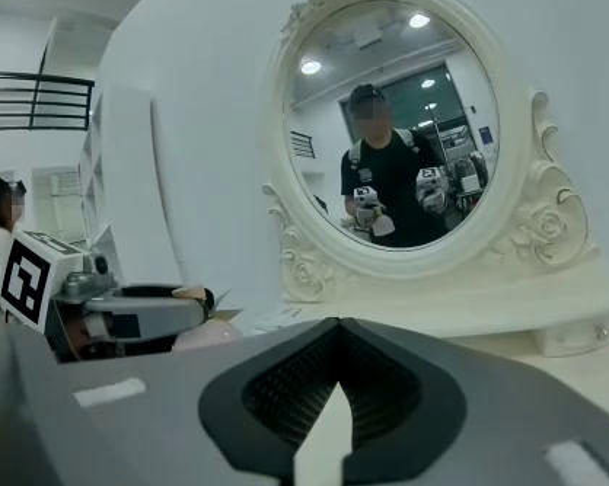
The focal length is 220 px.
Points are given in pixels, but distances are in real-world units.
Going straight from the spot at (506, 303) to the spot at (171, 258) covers 116 centimeters.
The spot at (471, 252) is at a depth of 32 centimeters.
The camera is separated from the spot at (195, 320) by 18 centimeters.
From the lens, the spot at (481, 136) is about 29 centimeters away.
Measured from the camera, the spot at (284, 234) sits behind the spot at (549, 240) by 30 centimeters.
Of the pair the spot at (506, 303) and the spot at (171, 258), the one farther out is the spot at (171, 258).
